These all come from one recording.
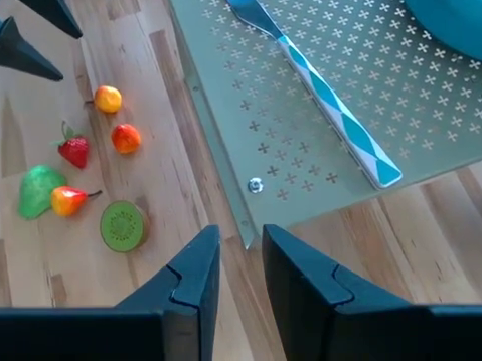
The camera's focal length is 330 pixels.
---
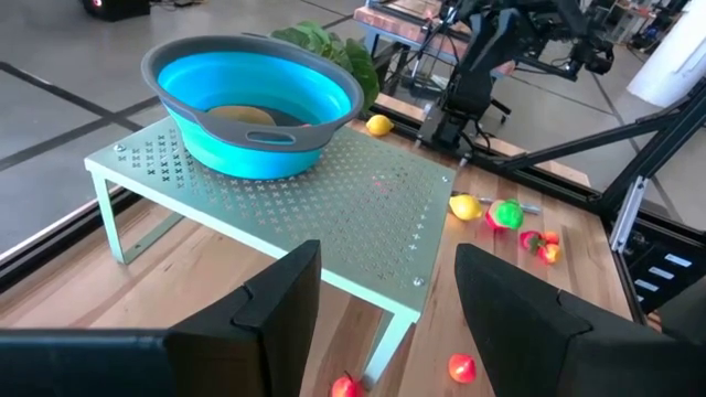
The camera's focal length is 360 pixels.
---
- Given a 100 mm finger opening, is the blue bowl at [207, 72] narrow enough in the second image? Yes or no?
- no
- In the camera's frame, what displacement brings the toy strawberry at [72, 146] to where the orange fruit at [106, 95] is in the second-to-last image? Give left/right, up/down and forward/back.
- right by 30 mm, up by 60 mm, forward by 17 mm
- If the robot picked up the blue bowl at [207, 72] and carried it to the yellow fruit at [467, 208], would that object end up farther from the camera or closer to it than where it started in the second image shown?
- farther
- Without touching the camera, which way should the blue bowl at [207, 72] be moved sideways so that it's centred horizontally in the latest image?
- right
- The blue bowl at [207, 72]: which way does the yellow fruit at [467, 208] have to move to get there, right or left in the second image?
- left
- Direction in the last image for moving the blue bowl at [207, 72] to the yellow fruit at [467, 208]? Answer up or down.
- down
